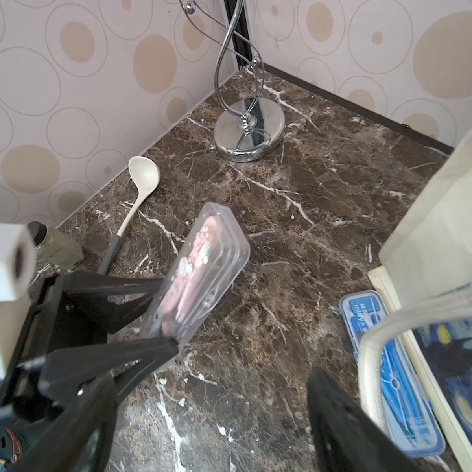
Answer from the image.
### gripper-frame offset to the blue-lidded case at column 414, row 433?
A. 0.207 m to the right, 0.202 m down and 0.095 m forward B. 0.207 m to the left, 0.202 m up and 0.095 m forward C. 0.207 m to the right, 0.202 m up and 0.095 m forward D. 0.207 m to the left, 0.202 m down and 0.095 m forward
A. 0.207 m to the right, 0.202 m down and 0.095 m forward

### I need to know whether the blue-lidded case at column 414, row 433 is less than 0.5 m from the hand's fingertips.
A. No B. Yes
B. Yes

